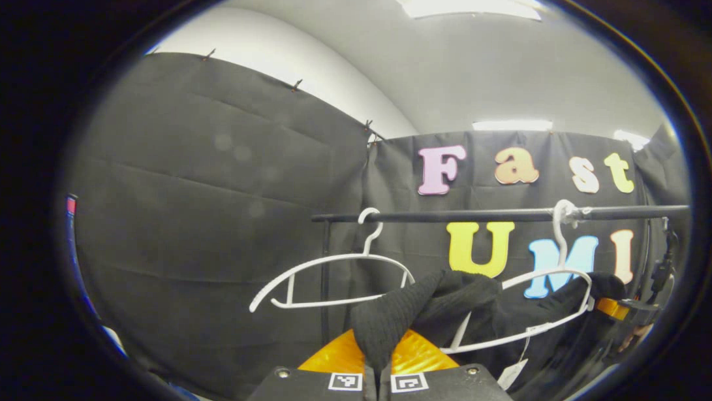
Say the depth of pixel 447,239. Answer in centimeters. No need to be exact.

~96 cm

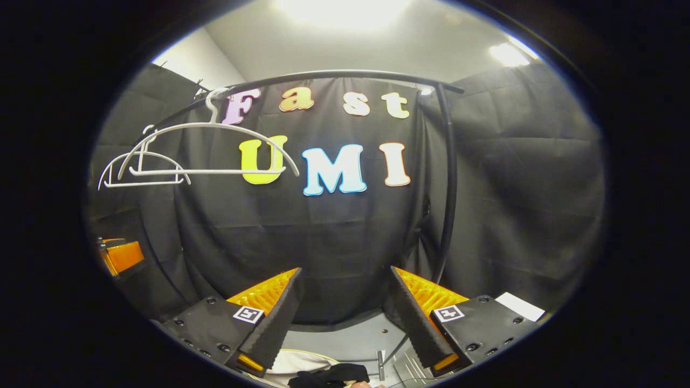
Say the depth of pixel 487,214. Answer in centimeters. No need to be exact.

~58 cm

